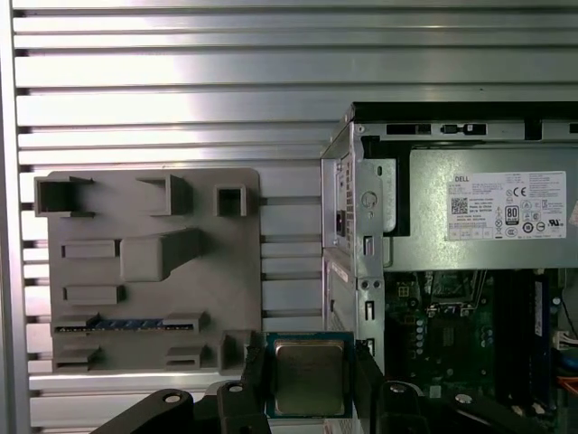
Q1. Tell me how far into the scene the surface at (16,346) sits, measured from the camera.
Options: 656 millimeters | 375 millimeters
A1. 375 millimeters

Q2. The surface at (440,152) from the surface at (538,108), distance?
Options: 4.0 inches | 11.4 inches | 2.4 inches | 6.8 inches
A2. 2.4 inches

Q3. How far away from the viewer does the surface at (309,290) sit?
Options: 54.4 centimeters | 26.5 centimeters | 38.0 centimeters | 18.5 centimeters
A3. 38.0 centimeters

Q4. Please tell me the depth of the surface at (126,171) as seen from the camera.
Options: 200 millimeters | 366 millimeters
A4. 366 millimeters

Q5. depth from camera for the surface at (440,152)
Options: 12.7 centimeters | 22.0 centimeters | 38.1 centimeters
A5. 22.0 centimeters

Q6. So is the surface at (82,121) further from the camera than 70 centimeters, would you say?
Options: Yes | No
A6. No

